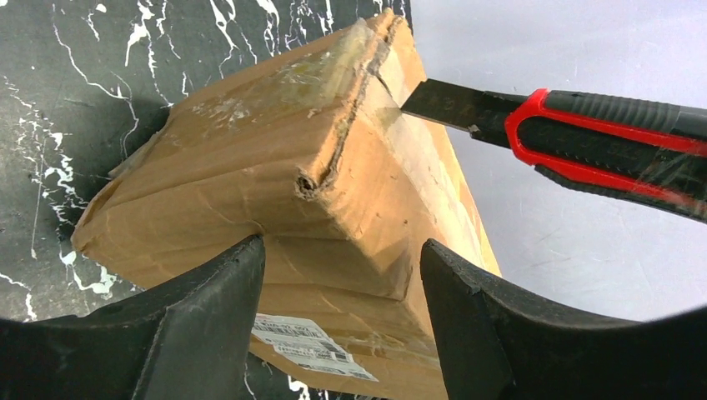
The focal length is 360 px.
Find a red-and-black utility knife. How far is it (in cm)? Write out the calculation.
Position in the image: (617, 146)
Edges: (550, 178), (572, 92)
Size in pixels = √((572 − 550)² + (178 − 92)²) = 89 px
Actual size ≈ 3.1 cm
Distance from the camera = focal length × actual size ÷ size in pixels = 360 × 3.1 ÷ 89 = 12.5 cm
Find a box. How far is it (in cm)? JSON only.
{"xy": [288, 157], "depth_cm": 12.7}
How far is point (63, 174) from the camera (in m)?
0.240
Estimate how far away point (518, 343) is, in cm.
6.5
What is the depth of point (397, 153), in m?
0.158
